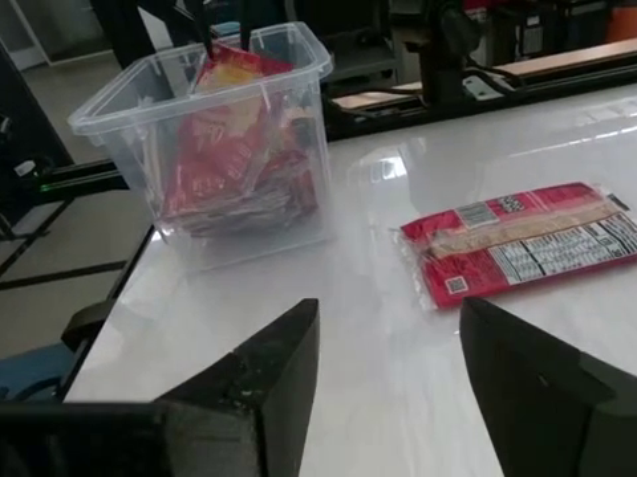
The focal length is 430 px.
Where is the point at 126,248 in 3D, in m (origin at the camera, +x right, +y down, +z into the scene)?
(-0.937, 0.049, 2.165)

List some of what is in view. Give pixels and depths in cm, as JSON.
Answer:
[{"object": "face-down bag", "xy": [531, 244], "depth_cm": 30.2}]

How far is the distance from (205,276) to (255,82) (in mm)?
177

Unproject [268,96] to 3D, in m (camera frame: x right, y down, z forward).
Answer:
(-0.033, -0.096, 0.291)

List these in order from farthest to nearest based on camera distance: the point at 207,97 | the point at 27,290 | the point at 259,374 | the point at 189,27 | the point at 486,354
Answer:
the point at 27,290
the point at 189,27
the point at 207,97
the point at 486,354
the point at 259,374

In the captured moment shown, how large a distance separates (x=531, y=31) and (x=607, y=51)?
2.15 m

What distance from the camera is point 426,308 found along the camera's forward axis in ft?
0.96

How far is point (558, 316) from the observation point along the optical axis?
26.2 centimetres

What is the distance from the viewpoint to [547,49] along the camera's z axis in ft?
8.04

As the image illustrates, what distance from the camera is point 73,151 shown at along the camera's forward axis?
327.4cm

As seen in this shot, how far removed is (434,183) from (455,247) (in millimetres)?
123

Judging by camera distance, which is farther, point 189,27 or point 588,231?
point 189,27

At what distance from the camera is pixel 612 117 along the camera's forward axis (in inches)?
17.83

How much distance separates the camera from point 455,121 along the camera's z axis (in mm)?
531

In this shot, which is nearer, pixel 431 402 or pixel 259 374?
pixel 259 374

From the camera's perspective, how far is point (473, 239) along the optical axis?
1.049ft

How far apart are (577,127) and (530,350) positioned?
0.47 metres

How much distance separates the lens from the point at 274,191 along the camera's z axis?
1.144ft
